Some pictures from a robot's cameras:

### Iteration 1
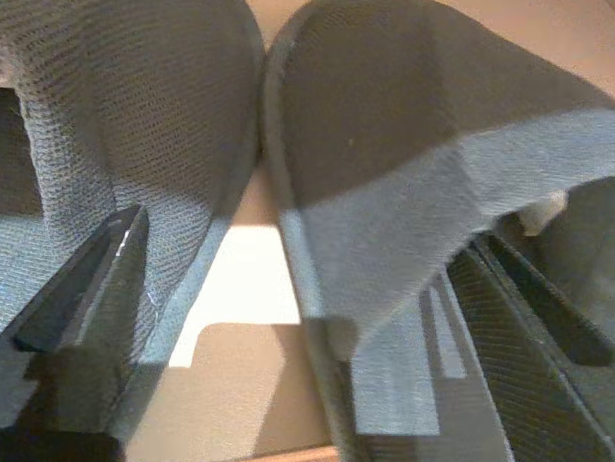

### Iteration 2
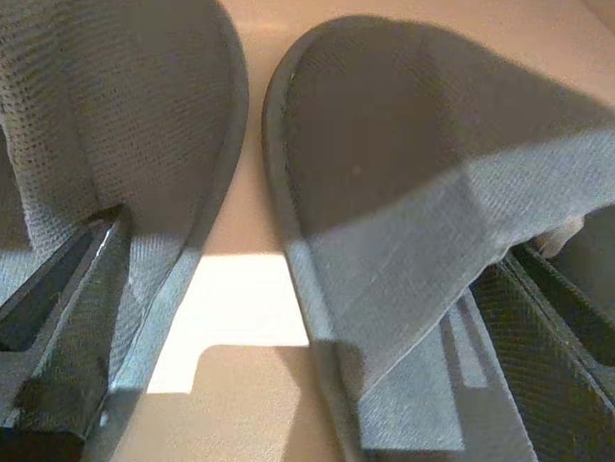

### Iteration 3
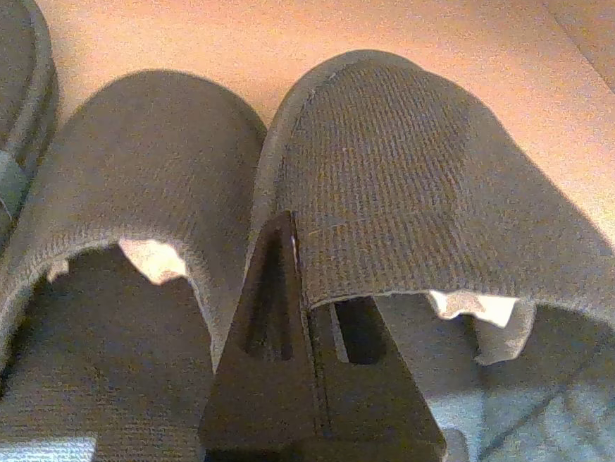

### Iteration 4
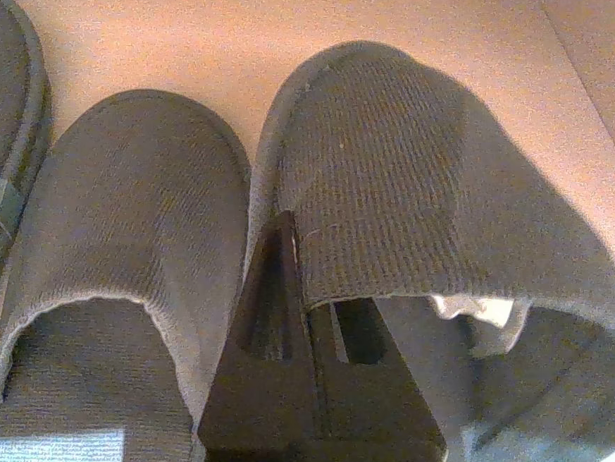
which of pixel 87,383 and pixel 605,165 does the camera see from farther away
pixel 605,165

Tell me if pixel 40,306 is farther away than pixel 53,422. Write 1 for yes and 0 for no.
0

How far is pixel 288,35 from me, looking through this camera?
0.341m

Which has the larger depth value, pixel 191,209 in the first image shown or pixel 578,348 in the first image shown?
pixel 191,209 in the first image shown

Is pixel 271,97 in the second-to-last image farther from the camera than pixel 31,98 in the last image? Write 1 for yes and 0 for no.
1

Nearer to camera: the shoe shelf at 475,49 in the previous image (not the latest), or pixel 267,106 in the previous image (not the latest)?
pixel 267,106 in the previous image (not the latest)

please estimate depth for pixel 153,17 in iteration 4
0.307m

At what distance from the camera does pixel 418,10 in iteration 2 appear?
0.315m

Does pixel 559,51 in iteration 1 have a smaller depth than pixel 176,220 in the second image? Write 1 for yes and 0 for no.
0

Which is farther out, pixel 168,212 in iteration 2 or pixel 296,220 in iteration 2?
pixel 296,220 in iteration 2

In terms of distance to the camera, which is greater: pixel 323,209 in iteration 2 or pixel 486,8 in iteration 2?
pixel 486,8 in iteration 2

